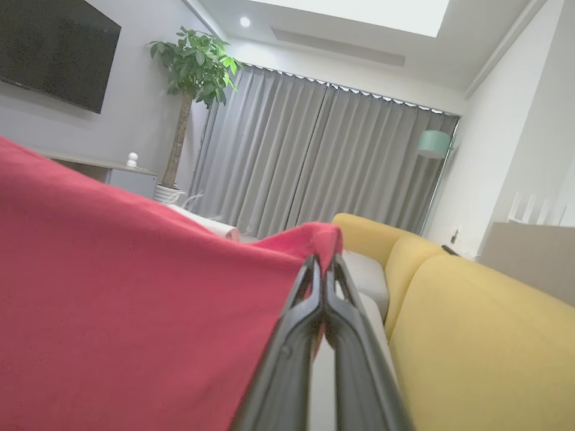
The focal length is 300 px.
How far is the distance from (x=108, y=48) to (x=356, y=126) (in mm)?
2389

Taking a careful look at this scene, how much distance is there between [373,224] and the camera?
2648 millimetres

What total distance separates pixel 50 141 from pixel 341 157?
261.1 cm

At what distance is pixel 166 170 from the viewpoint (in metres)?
3.33

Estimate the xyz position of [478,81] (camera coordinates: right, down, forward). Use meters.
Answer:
(1.781, -1.263, 2.640)

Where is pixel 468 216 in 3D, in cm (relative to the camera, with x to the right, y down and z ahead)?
(113.8, 0.5, 174.4)

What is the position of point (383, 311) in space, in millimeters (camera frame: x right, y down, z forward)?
(509, 514, 1500)

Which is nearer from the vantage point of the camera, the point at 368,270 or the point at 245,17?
the point at 368,270

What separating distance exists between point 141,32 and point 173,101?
2.305 ft

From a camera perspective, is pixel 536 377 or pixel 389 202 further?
pixel 389 202

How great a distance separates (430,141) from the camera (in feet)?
8.98

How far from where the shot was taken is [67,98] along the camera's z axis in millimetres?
2266

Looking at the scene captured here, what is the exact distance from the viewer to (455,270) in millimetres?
884

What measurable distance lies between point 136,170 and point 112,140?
36.5 centimetres

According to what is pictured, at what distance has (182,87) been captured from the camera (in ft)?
10.70

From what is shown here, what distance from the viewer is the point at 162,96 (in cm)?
320.0

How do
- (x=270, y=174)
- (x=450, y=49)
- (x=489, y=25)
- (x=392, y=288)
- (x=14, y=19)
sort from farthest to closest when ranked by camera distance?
(x=270, y=174) → (x=450, y=49) → (x=489, y=25) → (x=14, y=19) → (x=392, y=288)

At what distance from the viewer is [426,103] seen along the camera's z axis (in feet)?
10.48

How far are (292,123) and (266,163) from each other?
1.903 ft

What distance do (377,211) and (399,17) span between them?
6.034 feet

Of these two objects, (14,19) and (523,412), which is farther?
(14,19)

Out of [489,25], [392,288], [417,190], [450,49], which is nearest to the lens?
[392,288]

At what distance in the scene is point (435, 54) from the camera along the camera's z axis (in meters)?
2.71
